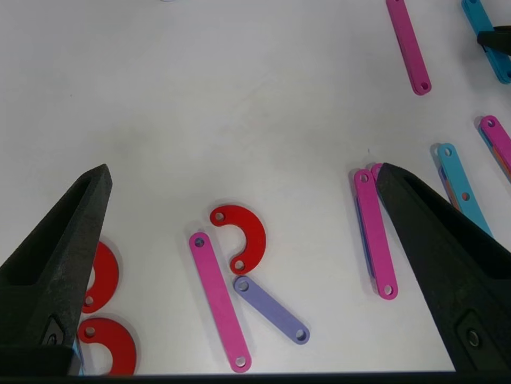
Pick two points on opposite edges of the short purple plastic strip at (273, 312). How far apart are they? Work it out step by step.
True size ≈ 9.0 cm
Endpoints: (236, 279), (307, 341)
Size in pixels = √((307 - 236)² + (341 - 279)²) = 94 px
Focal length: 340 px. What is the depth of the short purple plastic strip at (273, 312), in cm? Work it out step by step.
Depth = focal length · true size / size in pixels = 340 · 9.0 / 94 = 32.6 cm
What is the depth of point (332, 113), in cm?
37.2
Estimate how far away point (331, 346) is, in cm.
32.8
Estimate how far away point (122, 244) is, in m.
0.33
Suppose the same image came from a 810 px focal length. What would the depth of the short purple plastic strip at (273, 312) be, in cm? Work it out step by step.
Depth = focal length · true size / size in pixels = 810 · 9.0 / 94 = 77.6 cm
